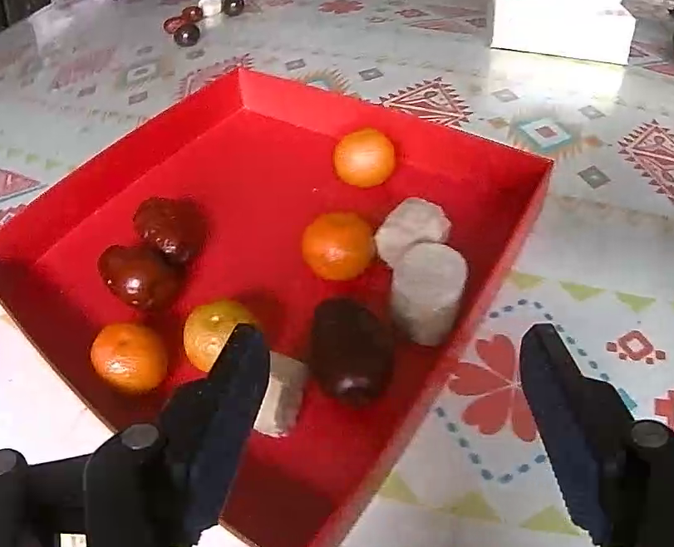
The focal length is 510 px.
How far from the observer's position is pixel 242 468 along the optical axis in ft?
0.612

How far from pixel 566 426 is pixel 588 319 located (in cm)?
15.9

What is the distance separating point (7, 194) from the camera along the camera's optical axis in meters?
0.320

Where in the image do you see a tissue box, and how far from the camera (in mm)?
(560, 11), 379 mm

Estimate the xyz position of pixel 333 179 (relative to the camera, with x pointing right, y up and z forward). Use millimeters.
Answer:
(-2, 56, 301)

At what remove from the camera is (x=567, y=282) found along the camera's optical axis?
24.0cm

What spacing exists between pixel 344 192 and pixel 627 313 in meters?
0.169

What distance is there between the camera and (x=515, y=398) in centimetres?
20.2

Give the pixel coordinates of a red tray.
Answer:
(198,139)

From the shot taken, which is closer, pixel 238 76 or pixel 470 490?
pixel 470 490

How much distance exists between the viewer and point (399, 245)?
23.2 cm

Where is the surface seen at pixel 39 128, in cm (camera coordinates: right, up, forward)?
(-26.5, 11.5, 38.2)

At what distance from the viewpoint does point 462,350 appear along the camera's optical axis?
0.686 feet

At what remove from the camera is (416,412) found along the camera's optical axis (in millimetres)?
179

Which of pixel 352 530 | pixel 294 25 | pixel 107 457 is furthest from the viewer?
pixel 294 25

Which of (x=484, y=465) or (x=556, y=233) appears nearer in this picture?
(x=484, y=465)

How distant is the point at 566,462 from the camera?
0.273 ft

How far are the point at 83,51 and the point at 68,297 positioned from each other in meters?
0.388

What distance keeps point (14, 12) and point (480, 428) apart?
12.239 ft
